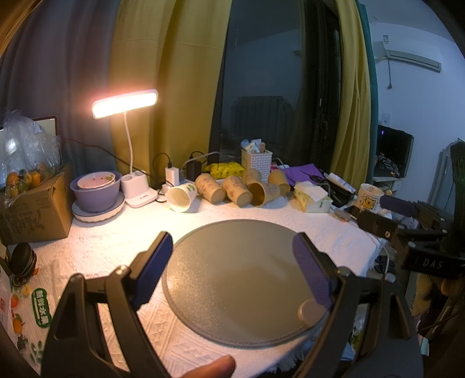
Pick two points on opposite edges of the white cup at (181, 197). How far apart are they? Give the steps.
Actual span ≈ 7.3 cm
Edges: (178, 185), (186, 211)
Span in the image = √((186 - 178)² + (211 - 185)²) = 27 px
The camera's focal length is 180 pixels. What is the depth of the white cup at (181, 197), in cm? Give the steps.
Depth = focal length × actual span / span in the image = 180 × 7.3 / 27 = 48.7 cm
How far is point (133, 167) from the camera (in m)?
0.498
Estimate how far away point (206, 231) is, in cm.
40.0
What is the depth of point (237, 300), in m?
0.237
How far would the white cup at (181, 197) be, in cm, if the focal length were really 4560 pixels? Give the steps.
Depth = focal length × actual span / span in the image = 4560 × 7.3 / 27 = 1232.9 cm
